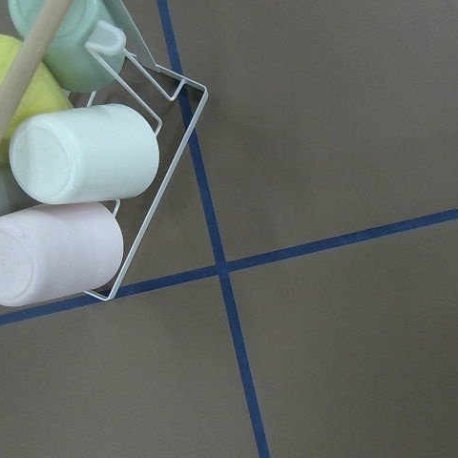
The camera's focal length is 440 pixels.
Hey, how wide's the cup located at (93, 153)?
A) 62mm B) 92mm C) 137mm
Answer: A)
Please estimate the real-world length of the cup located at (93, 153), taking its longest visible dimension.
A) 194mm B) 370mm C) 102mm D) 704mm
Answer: C)
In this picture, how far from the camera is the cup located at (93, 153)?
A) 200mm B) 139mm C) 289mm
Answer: C)
